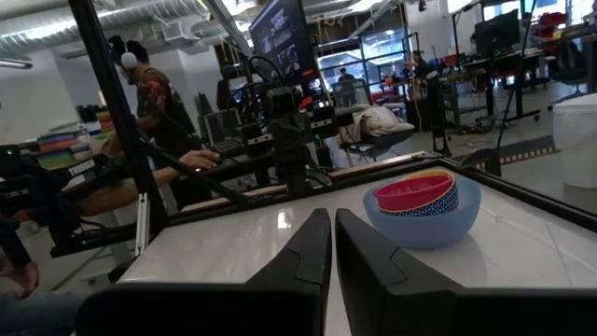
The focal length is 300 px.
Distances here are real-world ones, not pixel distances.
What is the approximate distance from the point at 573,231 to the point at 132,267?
2.344ft

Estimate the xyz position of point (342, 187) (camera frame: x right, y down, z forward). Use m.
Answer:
(0.110, 0.046, 0.775)

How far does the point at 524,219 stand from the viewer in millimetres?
438

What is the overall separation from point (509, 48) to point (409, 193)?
4146 mm

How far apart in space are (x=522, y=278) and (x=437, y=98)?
3.819 meters

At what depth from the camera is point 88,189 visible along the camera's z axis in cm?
81.5

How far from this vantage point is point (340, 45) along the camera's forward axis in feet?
15.228

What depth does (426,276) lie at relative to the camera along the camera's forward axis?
61 mm

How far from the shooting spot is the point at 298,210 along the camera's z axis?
68.2 cm

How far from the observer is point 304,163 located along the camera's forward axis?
74.8 centimetres

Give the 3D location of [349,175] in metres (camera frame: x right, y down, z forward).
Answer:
(0.139, 0.016, 0.855)

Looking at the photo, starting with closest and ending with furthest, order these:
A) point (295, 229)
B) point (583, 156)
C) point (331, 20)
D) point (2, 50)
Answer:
point (295, 229) → point (583, 156) → point (2, 50) → point (331, 20)

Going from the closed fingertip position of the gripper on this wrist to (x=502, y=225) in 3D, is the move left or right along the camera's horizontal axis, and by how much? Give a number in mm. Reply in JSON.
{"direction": "right", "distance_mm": 287}

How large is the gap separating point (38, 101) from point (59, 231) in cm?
382.9

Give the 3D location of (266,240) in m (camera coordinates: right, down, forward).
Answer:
(-0.064, 0.135, 0.576)

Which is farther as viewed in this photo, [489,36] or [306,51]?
[489,36]

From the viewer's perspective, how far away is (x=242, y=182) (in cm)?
106.7

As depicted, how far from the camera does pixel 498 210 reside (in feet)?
1.570

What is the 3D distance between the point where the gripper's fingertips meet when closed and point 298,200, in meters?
0.645

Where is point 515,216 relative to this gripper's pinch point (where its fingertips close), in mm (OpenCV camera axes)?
(316, 52, 345)

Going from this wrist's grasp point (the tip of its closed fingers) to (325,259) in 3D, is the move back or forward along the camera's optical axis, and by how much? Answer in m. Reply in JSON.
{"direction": "back", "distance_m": 0.040}

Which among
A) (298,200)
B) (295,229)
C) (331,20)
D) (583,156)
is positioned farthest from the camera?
(331,20)

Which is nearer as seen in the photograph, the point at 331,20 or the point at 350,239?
the point at 350,239

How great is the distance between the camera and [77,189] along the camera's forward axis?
2.629ft

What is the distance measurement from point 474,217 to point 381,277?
413 millimetres

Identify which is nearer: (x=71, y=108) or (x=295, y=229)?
(x=295, y=229)

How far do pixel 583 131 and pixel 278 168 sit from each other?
2.813 meters
